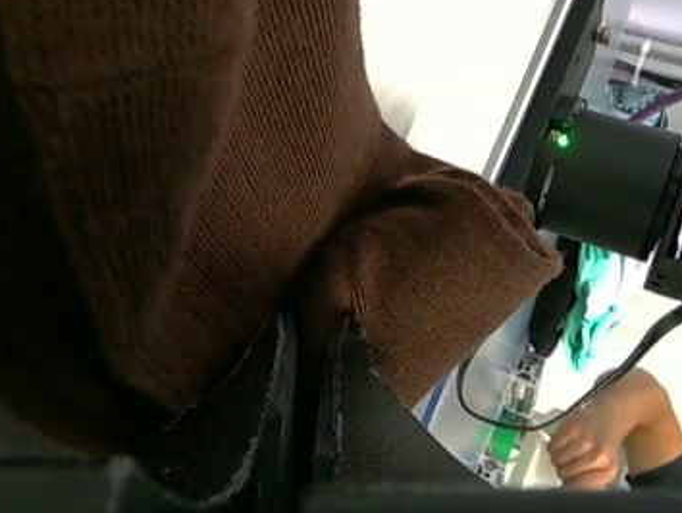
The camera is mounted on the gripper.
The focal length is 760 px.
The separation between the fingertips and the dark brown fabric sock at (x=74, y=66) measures 9.7cm.
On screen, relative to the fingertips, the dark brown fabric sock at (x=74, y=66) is higher.
